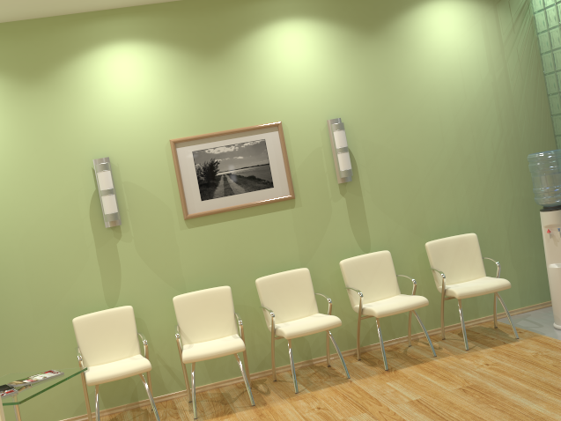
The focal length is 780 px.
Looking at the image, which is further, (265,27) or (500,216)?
(500,216)

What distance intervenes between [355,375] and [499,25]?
3581 mm

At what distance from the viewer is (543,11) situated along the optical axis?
726 centimetres

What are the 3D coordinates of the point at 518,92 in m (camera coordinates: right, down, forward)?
(2.28, -1.13, 7.42)

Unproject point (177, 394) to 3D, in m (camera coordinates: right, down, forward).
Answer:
(-0.88, 1.56, 6.73)

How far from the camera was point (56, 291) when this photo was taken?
650cm

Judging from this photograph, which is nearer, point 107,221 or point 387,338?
point 107,221

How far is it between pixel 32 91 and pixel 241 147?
1806mm

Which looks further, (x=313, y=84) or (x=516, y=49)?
(x=516, y=49)

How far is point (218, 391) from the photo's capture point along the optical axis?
21.9 ft

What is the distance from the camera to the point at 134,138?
6623 mm

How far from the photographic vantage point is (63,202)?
6502 mm

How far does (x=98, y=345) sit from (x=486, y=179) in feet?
12.5

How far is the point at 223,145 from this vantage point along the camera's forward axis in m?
6.79

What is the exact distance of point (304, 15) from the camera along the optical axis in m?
6.94

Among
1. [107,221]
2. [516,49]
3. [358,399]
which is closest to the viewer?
[358,399]

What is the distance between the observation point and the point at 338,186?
7.03 metres

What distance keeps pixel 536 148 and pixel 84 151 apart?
4.21 meters

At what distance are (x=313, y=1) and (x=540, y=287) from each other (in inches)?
136

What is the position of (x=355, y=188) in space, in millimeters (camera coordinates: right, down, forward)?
(679, -197, 7070)

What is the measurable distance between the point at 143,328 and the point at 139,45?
94.5 inches

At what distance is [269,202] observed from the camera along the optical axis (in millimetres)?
6866

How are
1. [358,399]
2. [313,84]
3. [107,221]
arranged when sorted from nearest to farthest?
[358,399] < [107,221] < [313,84]
